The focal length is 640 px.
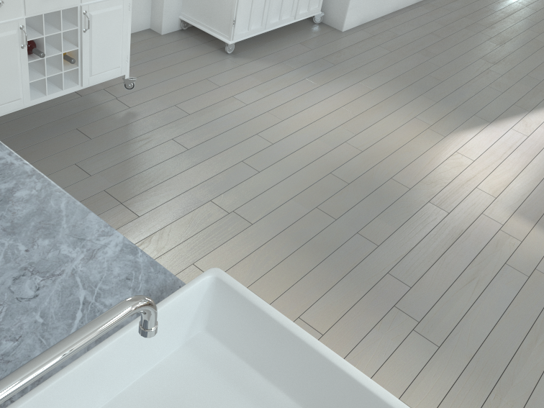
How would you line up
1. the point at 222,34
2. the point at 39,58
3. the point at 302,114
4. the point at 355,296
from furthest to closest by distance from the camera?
the point at 222,34, the point at 302,114, the point at 39,58, the point at 355,296

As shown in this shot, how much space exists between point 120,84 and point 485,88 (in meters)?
2.75

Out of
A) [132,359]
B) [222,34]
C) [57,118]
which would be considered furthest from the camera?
[222,34]

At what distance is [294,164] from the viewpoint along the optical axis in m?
3.63

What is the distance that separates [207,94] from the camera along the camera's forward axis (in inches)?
161

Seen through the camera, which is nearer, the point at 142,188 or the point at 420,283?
the point at 420,283

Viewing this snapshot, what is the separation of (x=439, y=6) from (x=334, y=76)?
2271 mm

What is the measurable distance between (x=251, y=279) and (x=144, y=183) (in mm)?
825

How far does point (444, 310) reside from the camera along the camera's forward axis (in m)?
2.92

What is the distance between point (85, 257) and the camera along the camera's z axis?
58.5 inches

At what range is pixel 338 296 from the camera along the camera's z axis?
2875mm

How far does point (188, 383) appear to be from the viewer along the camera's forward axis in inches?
54.0

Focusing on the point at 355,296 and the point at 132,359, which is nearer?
the point at 132,359

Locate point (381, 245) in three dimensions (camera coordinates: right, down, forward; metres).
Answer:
(0.55, 0.21, 3.20)

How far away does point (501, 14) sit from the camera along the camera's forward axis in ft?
20.8

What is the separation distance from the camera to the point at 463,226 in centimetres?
344

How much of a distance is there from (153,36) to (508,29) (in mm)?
3469

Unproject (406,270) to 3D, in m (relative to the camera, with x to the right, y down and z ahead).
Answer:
(0.65, 0.32, 3.08)

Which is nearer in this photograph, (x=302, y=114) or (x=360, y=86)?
(x=302, y=114)

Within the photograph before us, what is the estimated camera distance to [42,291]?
139cm

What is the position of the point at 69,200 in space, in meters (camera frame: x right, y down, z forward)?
(-0.51, -0.01, 1.63)

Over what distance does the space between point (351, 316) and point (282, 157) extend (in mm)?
1184

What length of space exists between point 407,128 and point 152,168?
1.75m
